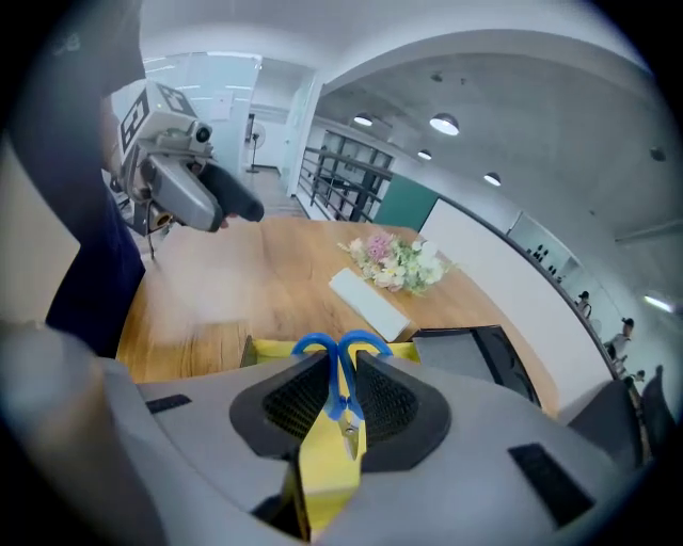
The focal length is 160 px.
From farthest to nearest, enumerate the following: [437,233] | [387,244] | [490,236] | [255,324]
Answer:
[437,233] > [490,236] > [387,244] > [255,324]

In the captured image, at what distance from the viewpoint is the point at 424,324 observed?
31.6 centimetres

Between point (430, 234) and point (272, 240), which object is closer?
point (272, 240)

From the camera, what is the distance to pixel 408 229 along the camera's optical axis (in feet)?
2.53

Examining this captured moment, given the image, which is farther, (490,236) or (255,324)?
(490,236)

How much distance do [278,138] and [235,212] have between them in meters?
5.07

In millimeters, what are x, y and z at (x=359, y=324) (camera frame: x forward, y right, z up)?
(273, 29, -90)

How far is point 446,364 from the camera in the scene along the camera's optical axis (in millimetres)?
184

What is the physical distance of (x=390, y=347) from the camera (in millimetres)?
211

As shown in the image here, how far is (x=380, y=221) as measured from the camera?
1.11m

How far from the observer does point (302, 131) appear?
218.5cm

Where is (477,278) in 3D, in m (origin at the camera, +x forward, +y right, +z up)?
(0.560, 0.563, -0.025)

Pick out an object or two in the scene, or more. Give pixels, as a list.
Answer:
- yellow box (327, 469)
- blue-handled scissors (343, 363)

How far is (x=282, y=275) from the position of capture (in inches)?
12.14

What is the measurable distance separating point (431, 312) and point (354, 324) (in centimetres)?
20.5

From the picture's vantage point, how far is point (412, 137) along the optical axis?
157.39 inches

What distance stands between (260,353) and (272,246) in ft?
0.85

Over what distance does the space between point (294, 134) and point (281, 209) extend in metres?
1.71
